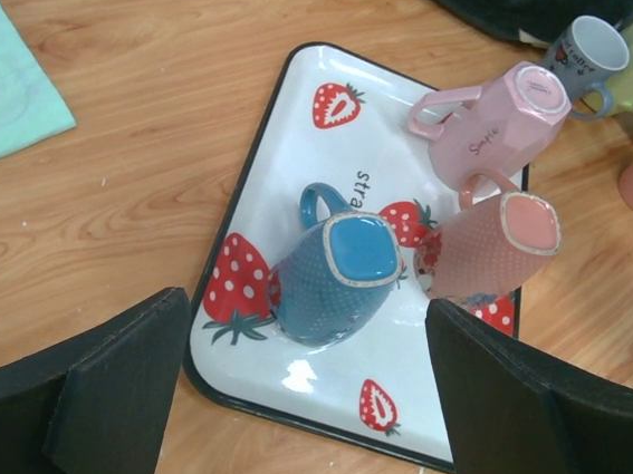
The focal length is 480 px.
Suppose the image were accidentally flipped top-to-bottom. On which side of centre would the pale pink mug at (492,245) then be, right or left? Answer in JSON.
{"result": "right"}
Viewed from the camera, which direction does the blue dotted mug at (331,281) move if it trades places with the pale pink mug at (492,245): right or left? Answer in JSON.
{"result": "right"}
